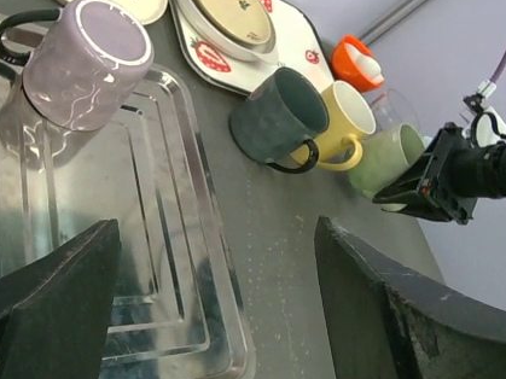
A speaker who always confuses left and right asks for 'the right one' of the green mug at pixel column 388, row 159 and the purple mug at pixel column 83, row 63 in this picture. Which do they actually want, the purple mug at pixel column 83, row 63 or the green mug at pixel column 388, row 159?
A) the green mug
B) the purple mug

B

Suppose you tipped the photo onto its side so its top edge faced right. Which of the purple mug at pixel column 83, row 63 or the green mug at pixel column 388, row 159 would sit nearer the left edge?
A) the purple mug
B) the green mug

B

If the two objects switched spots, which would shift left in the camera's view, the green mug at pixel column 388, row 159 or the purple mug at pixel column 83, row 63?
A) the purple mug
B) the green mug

B

